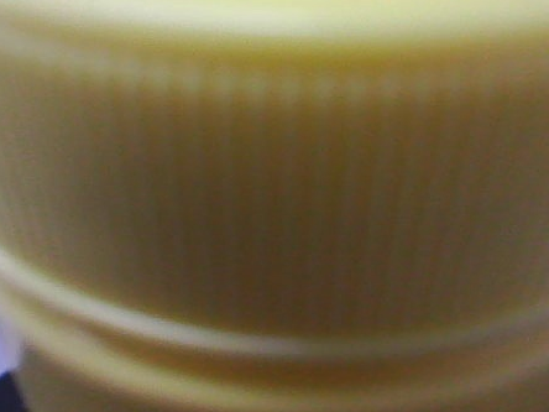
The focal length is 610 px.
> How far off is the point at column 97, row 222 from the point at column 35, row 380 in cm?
Approx. 5 cm.
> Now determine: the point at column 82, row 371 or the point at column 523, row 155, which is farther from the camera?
The point at column 523, row 155.
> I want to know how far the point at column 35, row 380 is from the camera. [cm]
Approx. 11 cm.
